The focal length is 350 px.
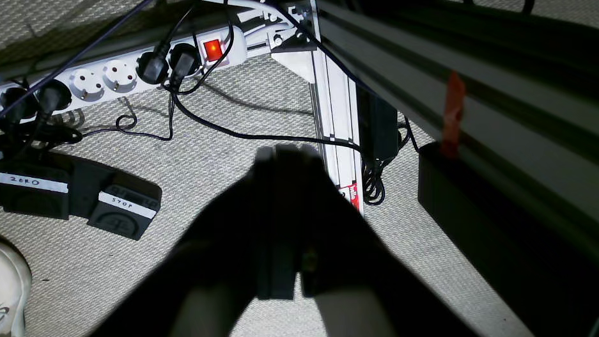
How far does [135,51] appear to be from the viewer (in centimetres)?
37.9

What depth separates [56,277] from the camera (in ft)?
1.784

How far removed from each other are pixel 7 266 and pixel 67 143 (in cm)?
21.1

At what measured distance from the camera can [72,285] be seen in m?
0.558

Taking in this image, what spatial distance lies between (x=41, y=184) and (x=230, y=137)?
0.252 m

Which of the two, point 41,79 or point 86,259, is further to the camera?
point 86,259

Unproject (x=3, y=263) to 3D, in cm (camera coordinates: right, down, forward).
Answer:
(-42.5, 13.7, 46.8)

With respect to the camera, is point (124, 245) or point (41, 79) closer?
point (41, 79)

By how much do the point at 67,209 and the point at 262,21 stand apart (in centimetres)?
35.8

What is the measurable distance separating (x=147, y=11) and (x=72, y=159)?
21.8cm

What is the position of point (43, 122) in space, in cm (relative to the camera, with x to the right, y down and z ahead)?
(-31.1, -5.6, 40.6)

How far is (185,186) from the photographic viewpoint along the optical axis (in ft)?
1.633

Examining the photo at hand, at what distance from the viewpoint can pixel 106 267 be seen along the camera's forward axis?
1.798ft

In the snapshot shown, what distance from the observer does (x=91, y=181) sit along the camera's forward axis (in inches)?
17.85

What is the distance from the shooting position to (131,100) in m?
0.433

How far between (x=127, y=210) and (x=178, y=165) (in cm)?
9.2

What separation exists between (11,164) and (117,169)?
0.123m

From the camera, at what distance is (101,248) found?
20.74 inches

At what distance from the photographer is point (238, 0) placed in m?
0.382

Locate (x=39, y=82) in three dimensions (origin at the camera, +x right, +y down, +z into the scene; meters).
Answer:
(-0.292, -0.096, 0.377)
